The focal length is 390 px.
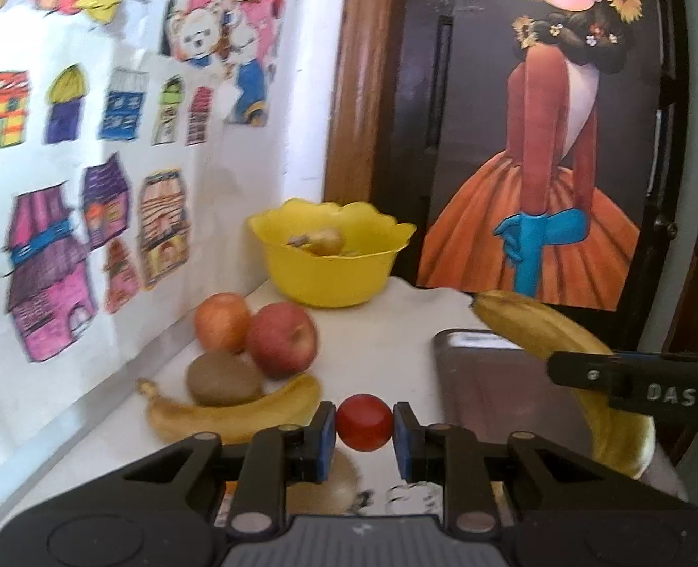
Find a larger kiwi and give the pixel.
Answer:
[335, 488]

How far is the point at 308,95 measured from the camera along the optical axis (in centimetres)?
57.8

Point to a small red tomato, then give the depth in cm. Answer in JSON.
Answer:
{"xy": [364, 430], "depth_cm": 13.5}

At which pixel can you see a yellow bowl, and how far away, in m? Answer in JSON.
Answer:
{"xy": [330, 271], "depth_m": 0.455}

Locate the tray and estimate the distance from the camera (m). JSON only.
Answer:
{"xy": [485, 373], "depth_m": 0.389}

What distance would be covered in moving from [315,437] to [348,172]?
1.811 feet

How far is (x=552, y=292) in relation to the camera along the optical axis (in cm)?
89.5

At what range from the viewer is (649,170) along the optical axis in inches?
30.35

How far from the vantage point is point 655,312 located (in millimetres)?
877

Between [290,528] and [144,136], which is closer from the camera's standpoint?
[290,528]

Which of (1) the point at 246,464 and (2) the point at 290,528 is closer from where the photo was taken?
(2) the point at 290,528

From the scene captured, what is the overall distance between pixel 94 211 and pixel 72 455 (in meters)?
0.185

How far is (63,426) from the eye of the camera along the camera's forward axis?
217 mm

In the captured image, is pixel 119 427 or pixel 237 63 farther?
pixel 237 63

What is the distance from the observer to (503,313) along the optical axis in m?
0.214

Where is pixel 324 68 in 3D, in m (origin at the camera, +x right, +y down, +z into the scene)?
(-0.043, -0.356, 0.560)

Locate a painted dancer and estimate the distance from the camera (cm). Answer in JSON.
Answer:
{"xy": [542, 192], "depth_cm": 81.2}

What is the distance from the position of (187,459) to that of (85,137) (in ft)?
0.812

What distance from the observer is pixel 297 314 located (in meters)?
0.354

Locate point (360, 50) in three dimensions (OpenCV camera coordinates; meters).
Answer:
(0.014, -0.377, 0.534)

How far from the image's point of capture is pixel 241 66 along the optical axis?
1.330 ft

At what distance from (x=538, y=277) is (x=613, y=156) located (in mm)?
391
